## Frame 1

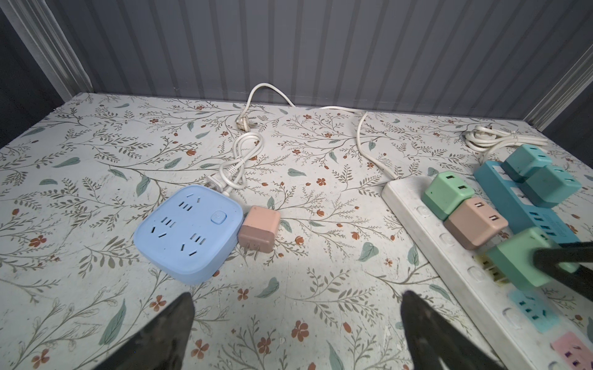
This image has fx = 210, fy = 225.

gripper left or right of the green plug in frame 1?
Left
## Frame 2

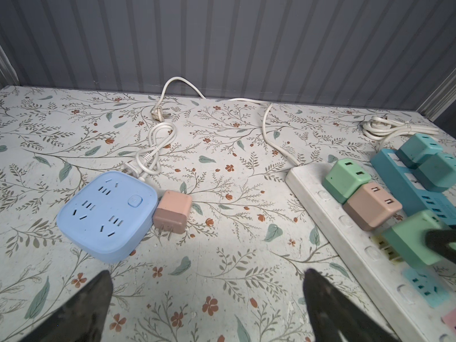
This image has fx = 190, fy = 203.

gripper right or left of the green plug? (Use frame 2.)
Left
